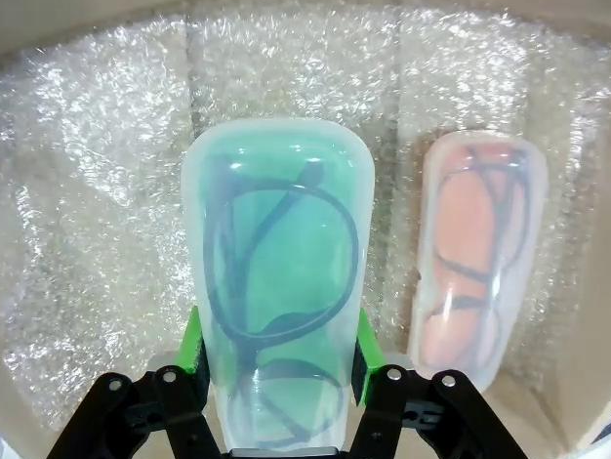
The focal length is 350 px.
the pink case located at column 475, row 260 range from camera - 16.0 centimetres
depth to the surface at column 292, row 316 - 11.2 centimetres
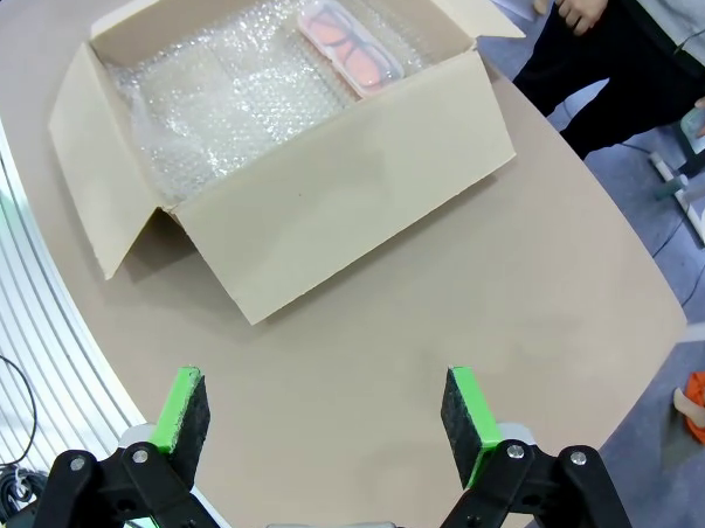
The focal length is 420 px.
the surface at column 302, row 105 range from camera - 46.0 centimetres
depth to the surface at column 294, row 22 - 48.4 centimetres
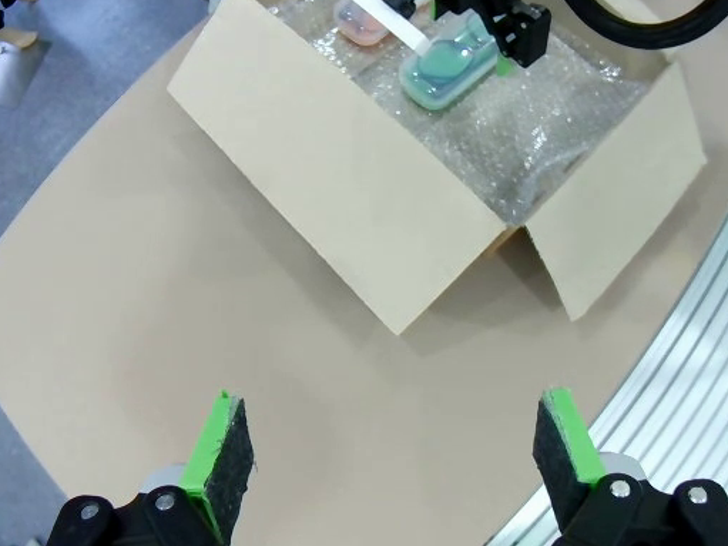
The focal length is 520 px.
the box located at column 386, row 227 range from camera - 41.4 centimetres
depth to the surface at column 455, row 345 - 46.4 centimetres
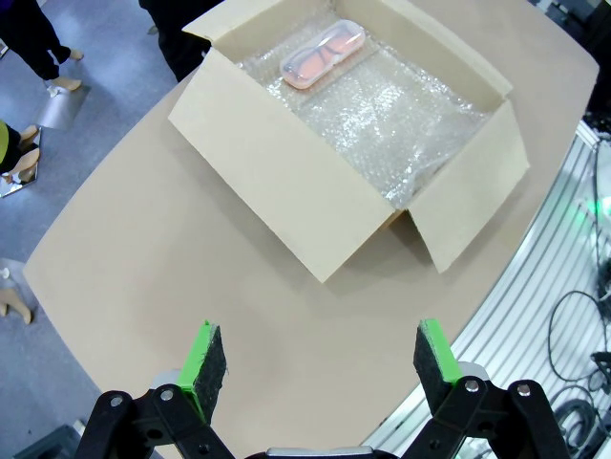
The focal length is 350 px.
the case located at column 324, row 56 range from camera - 50.5 centimetres
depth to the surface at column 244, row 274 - 46.9 centimetres
